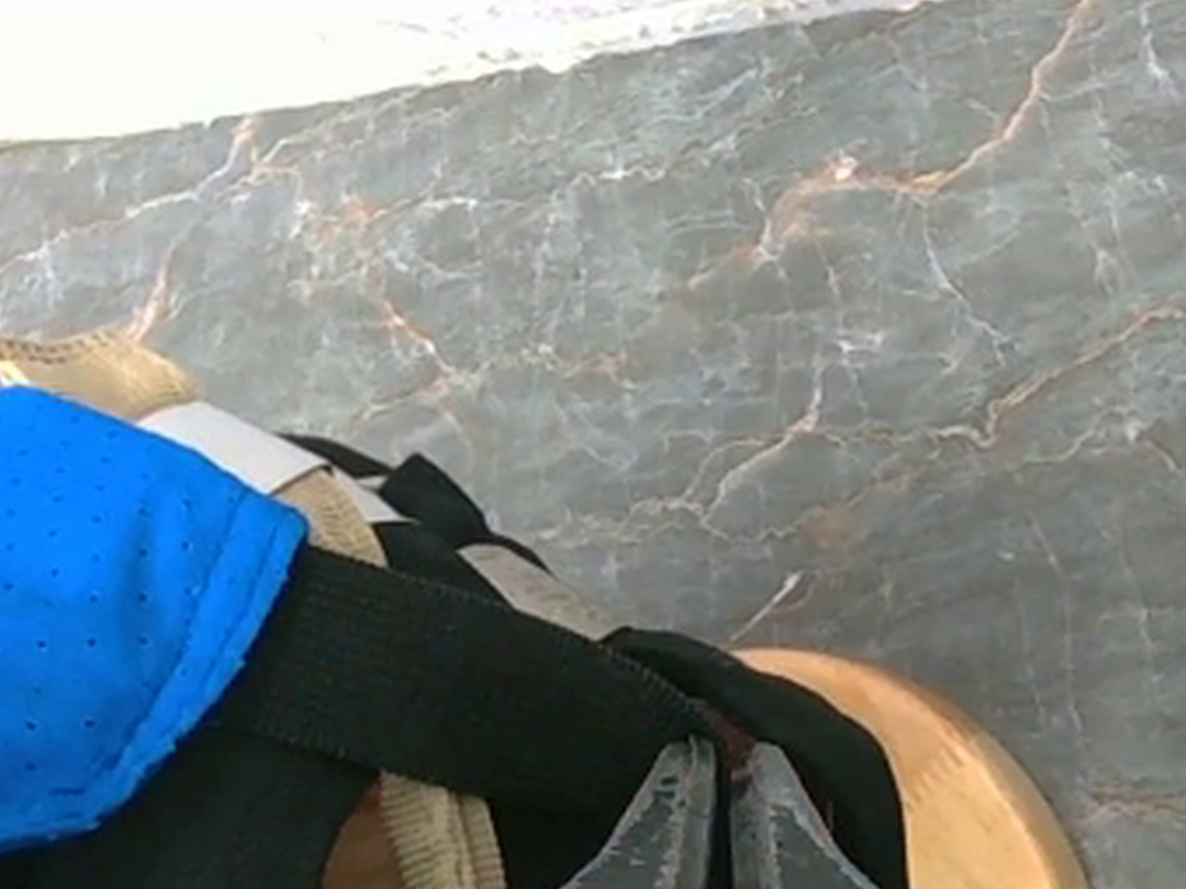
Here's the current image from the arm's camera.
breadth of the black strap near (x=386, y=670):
19 mm.
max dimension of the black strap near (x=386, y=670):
41 mm.
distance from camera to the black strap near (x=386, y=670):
133 mm.
